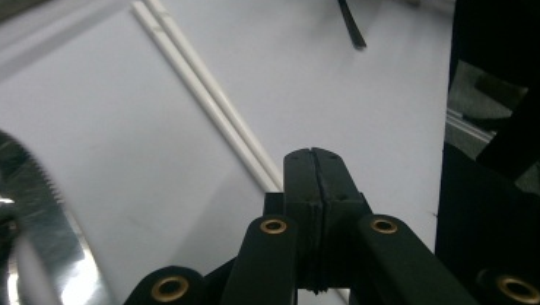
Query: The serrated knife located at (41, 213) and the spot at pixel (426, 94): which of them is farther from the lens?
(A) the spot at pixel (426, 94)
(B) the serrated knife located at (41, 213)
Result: (A) the spot at pixel (426, 94)
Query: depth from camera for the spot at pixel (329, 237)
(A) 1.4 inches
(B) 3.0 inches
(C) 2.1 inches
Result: (B) 3.0 inches
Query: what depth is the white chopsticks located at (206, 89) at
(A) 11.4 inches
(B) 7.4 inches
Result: (B) 7.4 inches
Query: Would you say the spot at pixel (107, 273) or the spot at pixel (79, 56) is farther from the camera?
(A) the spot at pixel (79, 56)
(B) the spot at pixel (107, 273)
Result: (A) the spot at pixel (79, 56)
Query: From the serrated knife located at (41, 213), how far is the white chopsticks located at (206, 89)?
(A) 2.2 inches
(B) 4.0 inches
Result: (B) 4.0 inches
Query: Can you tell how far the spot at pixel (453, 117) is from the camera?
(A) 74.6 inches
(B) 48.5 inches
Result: (B) 48.5 inches
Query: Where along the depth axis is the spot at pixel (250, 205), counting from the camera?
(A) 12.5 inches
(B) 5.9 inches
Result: (B) 5.9 inches
